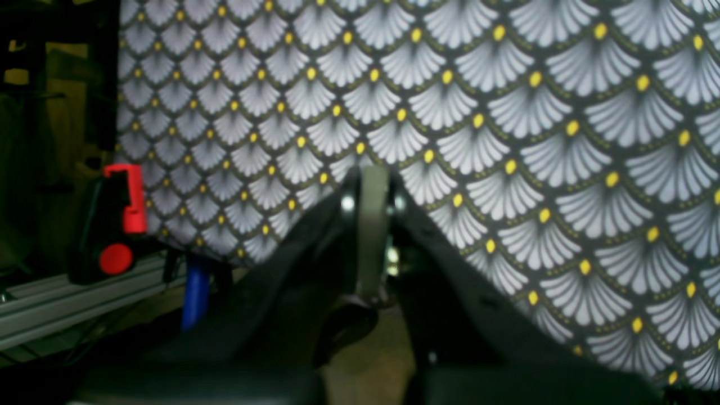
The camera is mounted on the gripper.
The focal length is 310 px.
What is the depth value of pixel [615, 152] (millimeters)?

129

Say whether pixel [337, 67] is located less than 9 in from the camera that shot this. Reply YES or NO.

YES.

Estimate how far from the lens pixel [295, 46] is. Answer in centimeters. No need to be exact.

18

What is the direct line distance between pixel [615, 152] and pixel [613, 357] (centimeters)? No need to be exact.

9

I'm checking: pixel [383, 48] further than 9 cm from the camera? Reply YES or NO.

YES.

